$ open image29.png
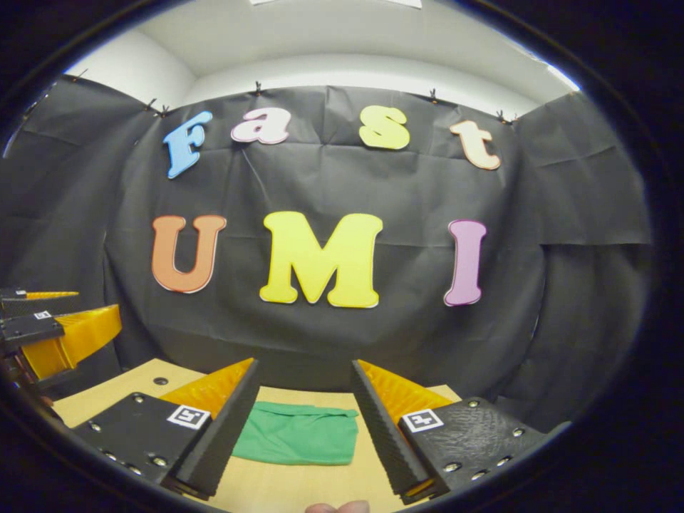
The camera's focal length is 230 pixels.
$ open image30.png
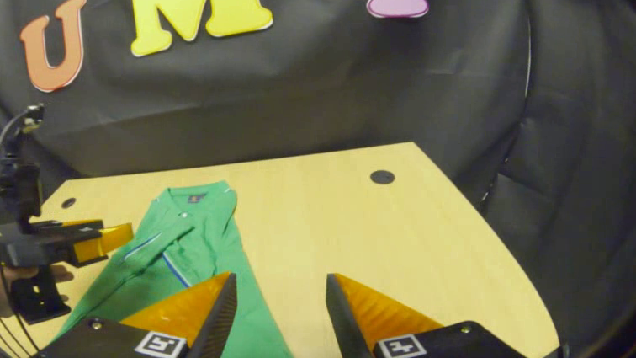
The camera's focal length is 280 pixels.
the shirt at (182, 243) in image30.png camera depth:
40.0 centimetres.
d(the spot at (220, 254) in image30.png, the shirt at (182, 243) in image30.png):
7.7 centimetres.
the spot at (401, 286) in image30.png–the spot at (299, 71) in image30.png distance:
51.6 centimetres.
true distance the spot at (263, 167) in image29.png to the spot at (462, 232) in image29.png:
71.6 centimetres.
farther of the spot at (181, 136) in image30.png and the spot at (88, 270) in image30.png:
The spot at (181, 136) in image30.png.
